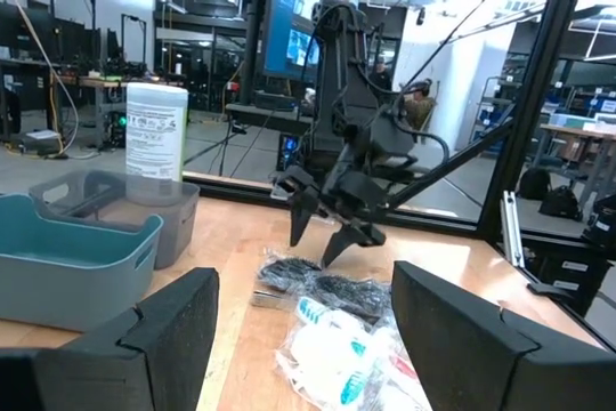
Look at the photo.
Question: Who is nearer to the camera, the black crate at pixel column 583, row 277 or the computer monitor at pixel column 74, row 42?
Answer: black crate

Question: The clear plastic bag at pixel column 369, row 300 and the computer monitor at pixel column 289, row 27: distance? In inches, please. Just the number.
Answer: 42.2

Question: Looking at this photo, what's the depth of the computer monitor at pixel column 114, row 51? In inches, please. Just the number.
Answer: 184.3

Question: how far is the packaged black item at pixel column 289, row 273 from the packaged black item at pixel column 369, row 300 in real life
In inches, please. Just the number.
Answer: 4.0

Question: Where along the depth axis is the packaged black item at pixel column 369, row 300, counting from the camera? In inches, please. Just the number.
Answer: 16.1

